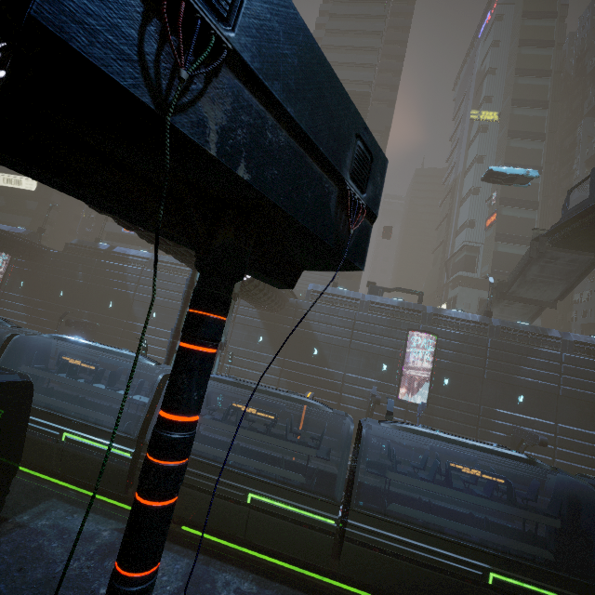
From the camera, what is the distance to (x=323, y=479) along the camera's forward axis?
43.2ft

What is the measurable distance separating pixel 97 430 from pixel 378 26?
200 feet

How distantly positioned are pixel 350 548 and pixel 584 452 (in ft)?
85.8

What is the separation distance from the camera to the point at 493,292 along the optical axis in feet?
106

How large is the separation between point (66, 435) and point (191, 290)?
870 cm

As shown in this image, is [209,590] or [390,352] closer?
[209,590]

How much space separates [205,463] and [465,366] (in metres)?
24.2

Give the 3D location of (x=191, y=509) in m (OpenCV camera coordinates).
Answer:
(-4.04, 8.13, 11.38)

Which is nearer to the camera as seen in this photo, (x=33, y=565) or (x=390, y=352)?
(x=33, y=565)

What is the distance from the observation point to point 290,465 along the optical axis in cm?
1346

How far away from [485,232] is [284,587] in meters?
53.0

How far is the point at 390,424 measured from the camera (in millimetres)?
11875

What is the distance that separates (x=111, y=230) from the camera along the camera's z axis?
4638cm

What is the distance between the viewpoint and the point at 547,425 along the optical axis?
2512cm

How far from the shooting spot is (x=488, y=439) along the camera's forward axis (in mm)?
25516

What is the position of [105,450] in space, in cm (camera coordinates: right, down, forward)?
(-782, 623, 1212)

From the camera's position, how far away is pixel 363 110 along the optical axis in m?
44.6

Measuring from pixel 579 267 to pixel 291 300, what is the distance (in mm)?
26442

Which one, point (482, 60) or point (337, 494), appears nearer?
point (337, 494)

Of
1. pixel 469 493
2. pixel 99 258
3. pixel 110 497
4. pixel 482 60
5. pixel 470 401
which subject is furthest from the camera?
pixel 482 60

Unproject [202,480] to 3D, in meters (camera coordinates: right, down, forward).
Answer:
(-3.66, 7.01, 11.42)

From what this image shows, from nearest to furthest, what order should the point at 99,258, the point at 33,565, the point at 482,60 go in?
the point at 33,565, the point at 99,258, the point at 482,60

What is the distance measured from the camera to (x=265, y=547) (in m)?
11.4
